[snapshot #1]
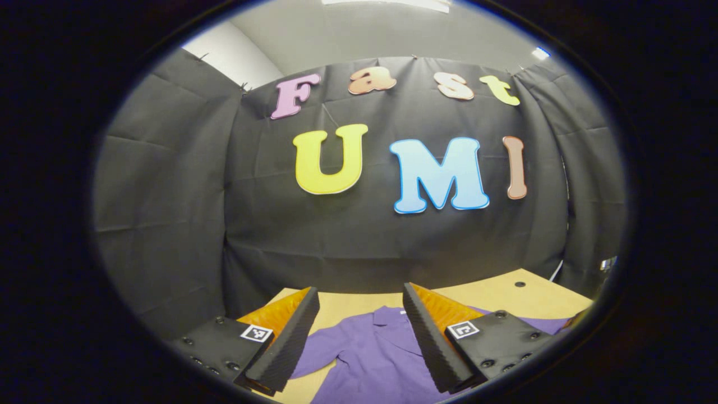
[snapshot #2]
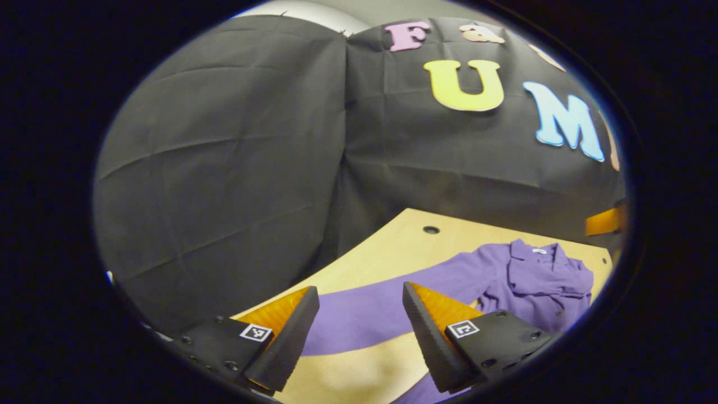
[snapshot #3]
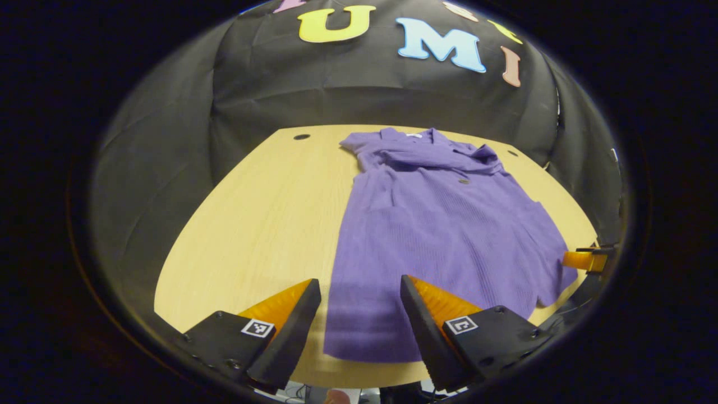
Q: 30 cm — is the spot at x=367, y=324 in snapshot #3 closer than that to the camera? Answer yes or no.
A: yes
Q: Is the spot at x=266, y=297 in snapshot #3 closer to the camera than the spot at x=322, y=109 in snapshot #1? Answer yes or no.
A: yes
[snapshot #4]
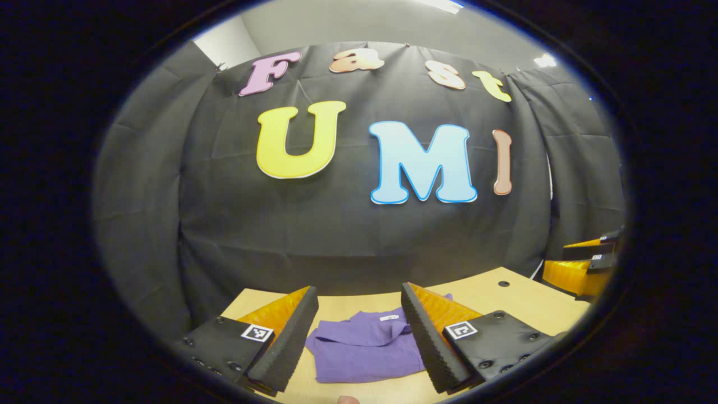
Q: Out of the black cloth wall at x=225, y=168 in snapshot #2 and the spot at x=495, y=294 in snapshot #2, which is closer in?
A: the spot at x=495, y=294 in snapshot #2
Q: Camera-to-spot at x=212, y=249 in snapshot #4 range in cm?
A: approx. 56.6 cm
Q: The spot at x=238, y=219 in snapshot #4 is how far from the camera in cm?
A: approx. 57.1 cm
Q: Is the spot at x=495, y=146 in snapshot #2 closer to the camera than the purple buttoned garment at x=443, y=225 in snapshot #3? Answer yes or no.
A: no
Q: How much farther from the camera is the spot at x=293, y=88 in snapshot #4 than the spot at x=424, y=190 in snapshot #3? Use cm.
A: 28.9 cm
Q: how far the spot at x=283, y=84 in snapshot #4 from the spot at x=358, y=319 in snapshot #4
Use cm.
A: approx. 108.5 cm
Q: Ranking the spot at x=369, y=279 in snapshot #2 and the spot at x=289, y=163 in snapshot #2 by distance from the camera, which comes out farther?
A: the spot at x=289, y=163 in snapshot #2
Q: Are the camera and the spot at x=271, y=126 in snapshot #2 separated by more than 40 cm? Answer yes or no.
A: yes
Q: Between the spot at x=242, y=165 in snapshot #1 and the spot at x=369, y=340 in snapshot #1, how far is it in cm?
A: approx. 107.8 cm
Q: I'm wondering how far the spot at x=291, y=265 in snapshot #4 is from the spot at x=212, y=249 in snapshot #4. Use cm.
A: approx. 40.6 cm
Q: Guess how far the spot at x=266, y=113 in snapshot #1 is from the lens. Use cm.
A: approx. 86.0 cm
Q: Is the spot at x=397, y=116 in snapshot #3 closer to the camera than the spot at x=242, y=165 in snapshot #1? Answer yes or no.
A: yes
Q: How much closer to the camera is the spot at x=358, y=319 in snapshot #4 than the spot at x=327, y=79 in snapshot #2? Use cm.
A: 34.0 cm
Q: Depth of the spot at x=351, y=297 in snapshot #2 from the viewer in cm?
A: approx. 28.2 cm
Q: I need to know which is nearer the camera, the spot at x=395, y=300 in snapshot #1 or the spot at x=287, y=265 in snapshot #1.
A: the spot at x=395, y=300 in snapshot #1
